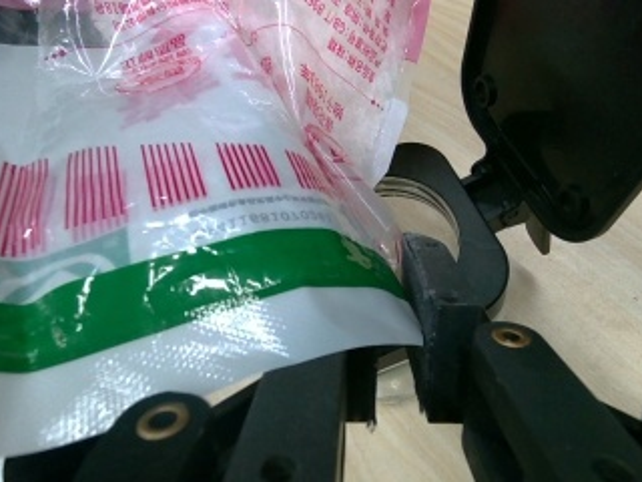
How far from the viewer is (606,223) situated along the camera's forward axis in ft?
0.335

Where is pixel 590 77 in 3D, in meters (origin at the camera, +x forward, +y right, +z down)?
(0.095, 0.061, -0.037)

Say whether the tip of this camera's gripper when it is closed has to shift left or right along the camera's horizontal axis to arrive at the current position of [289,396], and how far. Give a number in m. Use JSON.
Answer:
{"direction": "left", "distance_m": 0.020}

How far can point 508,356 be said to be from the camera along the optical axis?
64 mm

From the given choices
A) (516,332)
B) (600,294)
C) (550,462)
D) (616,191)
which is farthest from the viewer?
(600,294)

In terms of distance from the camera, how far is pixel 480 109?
0.146 m

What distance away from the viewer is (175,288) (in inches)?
2.96

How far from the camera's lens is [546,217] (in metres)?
0.123

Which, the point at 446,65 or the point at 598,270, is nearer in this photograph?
the point at 598,270

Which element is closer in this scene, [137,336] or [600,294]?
[137,336]

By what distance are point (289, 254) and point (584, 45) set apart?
3.19 inches

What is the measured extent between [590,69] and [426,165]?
6.8cm

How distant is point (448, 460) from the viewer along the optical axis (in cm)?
18.4

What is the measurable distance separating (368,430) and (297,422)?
15.8 cm

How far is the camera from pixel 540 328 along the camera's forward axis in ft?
0.640

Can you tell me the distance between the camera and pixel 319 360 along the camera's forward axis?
0.068 meters

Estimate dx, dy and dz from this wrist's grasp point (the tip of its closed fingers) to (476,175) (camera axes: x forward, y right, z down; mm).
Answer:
(37, 39, -29)

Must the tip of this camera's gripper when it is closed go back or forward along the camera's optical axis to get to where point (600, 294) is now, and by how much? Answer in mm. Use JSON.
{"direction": "forward", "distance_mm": 81}

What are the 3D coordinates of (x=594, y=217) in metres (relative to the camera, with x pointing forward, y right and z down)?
(0.106, 0.070, -0.006)

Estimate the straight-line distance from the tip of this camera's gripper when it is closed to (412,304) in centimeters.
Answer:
2.7

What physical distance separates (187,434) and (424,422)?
163 mm

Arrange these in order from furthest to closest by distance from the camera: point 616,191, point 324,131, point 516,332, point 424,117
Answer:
point 424,117, point 324,131, point 616,191, point 516,332

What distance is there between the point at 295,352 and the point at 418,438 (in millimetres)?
149

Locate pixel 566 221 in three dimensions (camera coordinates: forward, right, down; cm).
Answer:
(11.6, 6.8, -0.5)

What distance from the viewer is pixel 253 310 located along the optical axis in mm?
73

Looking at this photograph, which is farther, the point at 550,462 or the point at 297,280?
the point at 297,280
